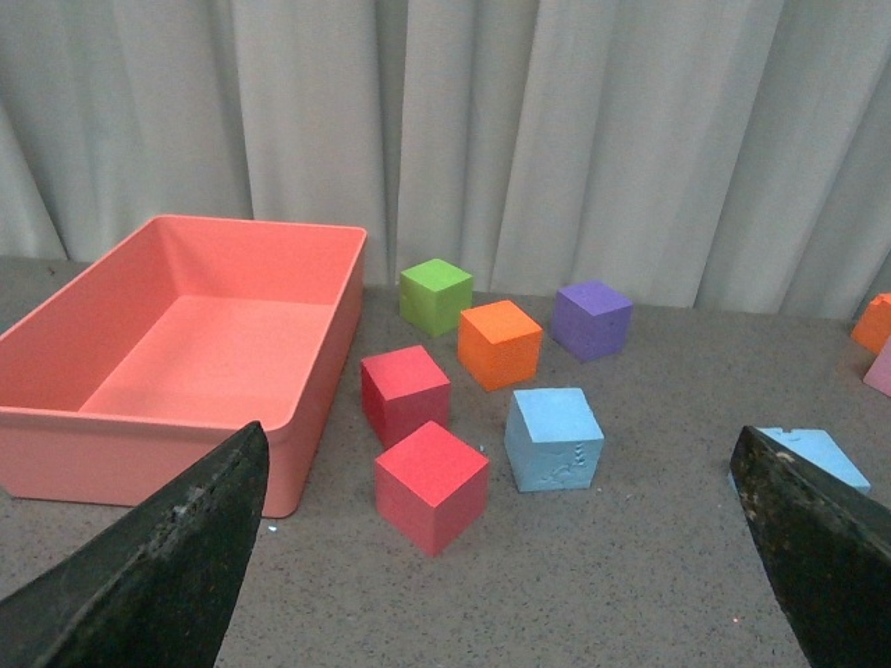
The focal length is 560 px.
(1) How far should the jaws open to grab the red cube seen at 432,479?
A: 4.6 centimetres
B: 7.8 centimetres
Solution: B
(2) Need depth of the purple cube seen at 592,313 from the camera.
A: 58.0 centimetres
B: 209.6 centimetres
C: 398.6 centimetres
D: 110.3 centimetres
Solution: A
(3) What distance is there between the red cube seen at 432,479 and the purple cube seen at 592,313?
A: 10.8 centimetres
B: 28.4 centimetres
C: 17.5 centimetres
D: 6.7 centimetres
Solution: B
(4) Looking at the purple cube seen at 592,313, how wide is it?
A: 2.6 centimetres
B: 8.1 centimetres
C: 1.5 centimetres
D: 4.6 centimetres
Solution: B
